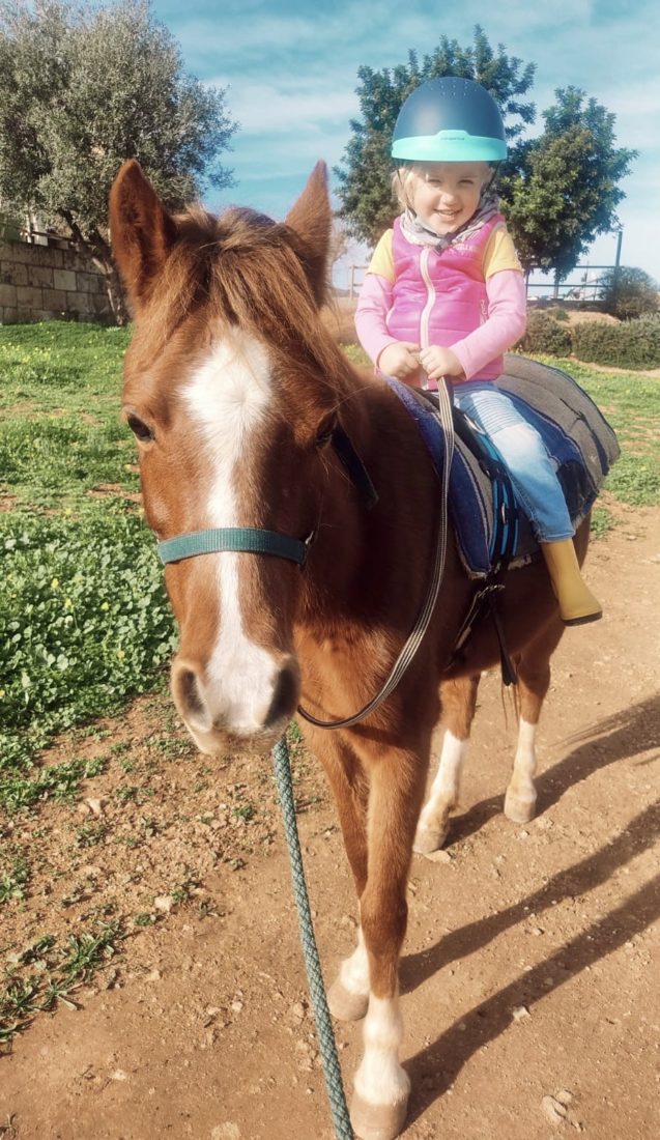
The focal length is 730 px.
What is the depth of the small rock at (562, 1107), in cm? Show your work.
Edges: (560, 1090), (560, 1127)
Physical size ≈ 10.9 cm
Size in the image = 1127 − 1090 = 37 px
Distance from the camera = focal length × physical size ÷ size in the image = 730 × 10.9 ÷ 37 = 215.1 cm
